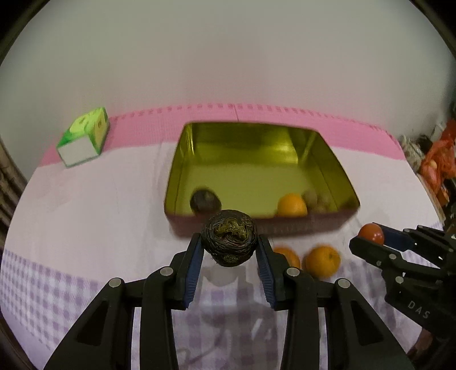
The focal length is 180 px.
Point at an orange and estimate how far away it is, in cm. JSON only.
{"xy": [322, 262], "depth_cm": 15.6}
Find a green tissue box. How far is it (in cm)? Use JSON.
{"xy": [81, 143], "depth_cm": 24.3}
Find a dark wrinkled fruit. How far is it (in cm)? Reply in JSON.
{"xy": [228, 235], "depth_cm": 10.6}
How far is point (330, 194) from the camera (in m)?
0.252
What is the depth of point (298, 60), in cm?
32.2
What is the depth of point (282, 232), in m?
0.196
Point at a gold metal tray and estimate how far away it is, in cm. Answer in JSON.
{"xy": [250, 165], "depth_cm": 28.0}
